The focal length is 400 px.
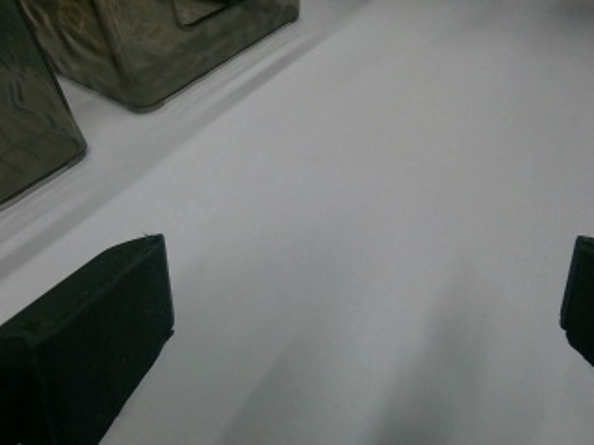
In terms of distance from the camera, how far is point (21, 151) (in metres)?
0.17

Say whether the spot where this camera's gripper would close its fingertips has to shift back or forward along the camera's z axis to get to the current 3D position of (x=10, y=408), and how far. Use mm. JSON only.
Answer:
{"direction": "back", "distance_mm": 52}

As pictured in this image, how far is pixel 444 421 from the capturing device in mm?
120

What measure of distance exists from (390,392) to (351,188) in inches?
3.59

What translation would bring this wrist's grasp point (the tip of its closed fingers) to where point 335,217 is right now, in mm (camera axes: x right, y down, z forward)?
(-2, -10, 61)

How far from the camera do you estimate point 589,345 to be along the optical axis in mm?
70

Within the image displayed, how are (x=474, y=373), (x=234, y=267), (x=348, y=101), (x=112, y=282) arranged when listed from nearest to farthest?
(x=112, y=282)
(x=474, y=373)
(x=234, y=267)
(x=348, y=101)

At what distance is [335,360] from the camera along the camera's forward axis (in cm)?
13.3

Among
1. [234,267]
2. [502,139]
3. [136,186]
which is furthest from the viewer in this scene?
[502,139]

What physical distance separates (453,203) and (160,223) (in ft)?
0.42

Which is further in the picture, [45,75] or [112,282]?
[45,75]

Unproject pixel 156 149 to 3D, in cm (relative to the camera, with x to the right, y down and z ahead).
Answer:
(-6.7, -3.6, 20.1)

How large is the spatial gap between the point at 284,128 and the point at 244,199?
0.05m

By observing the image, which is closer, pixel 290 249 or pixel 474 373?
pixel 474 373

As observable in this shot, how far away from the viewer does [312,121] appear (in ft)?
0.71

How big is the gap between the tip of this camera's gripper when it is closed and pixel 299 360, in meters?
0.05

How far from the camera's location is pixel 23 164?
0.17 m

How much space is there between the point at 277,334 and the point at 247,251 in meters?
0.04

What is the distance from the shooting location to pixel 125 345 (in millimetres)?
77

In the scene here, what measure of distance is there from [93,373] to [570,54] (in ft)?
1.10

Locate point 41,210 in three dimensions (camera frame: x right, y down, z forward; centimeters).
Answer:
(-10.6, -0.5, 17.6)

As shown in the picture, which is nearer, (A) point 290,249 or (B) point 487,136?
(A) point 290,249

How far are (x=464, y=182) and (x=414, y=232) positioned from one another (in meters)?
0.04

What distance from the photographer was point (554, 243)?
16.4 cm

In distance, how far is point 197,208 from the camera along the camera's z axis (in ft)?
0.58

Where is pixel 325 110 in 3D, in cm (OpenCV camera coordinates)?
(1.6, -6.2, 22.2)

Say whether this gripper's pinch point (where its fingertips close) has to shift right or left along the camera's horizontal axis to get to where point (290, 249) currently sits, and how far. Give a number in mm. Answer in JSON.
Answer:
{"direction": "left", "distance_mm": 21}
